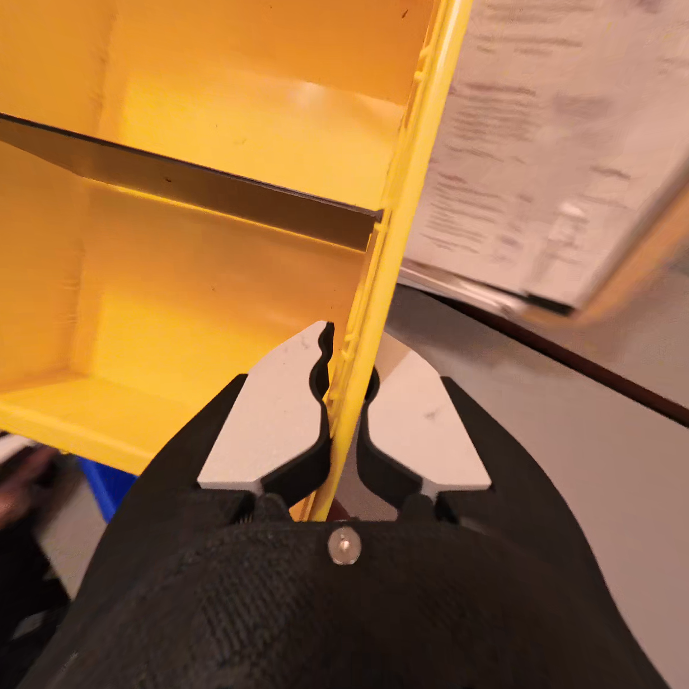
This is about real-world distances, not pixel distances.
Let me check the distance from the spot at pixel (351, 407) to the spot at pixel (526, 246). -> 24.1 cm
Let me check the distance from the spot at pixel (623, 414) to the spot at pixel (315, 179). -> 39.5 cm
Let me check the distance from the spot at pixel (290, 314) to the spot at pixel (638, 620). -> 41.1 cm
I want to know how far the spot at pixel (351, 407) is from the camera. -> 9.1 cm
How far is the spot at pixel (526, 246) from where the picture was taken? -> 24.7 cm
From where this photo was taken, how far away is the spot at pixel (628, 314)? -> 35.1 cm
